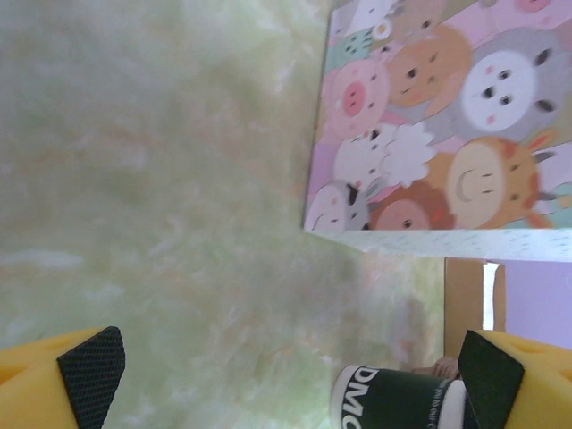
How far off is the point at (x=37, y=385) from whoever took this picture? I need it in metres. 0.064 m
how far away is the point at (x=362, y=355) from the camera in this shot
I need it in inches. 13.9 in
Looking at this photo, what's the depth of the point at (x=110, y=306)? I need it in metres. 0.166 m
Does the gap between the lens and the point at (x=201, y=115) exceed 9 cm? yes
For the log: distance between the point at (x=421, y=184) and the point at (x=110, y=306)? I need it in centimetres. 19.4 cm
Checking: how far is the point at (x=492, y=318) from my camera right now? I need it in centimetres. 69.2 cm
